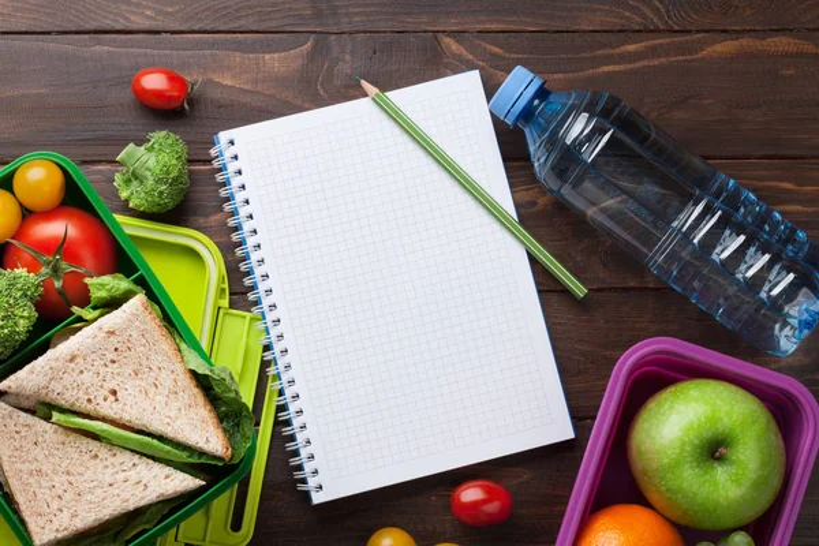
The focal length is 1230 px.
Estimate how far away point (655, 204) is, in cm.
69.9
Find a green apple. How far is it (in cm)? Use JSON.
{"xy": [707, 455], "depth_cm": 61.4}
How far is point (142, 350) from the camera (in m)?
0.617
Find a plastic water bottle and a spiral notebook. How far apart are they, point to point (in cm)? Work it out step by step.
Plastic water bottle: at (669, 209), depth ≈ 69.8 cm
Spiral notebook: at (389, 292), depth ≈ 68.6 cm
Difference across the image ≈ 16.5 cm
Depth difference = 69.8 − 68.6 = 1.2 cm
Straight-line distance = √(difference across the image² + depth difference²) = √(16.5² + 1.2²) = 16.5 cm
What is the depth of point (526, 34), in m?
0.693
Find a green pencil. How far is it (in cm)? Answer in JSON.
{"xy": [475, 190], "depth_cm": 68.4}
